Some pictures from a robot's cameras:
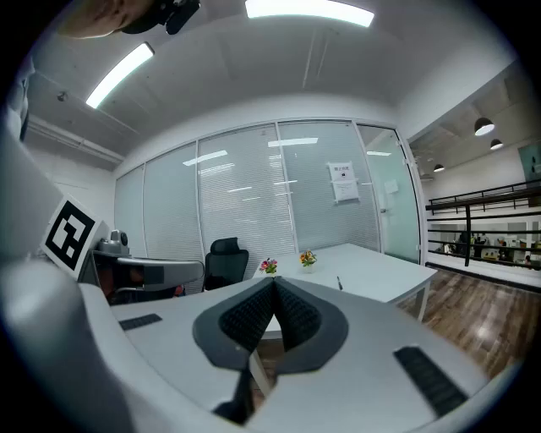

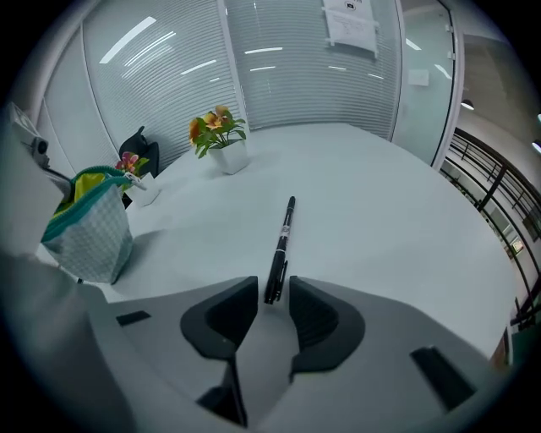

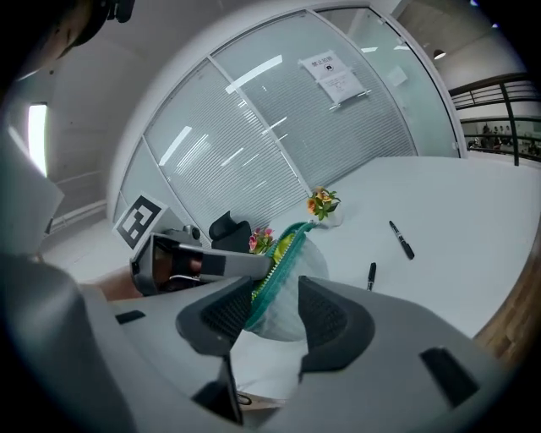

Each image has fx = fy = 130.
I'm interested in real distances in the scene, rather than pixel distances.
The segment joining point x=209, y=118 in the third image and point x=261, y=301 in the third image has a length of 128 cm.
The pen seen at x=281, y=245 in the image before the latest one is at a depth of 13 cm.
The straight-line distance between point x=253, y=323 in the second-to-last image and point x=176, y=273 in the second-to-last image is 11 cm.
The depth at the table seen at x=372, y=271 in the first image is 58 cm.
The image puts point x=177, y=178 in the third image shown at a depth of 107 cm.
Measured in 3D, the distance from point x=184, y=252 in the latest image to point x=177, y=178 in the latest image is 135 cm.
